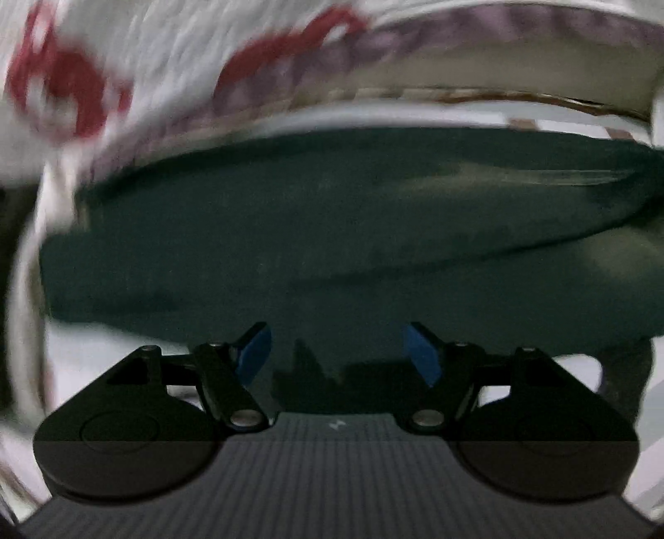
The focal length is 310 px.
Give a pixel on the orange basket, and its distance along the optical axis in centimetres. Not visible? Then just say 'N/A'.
N/A
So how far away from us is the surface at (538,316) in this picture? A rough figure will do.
20 cm
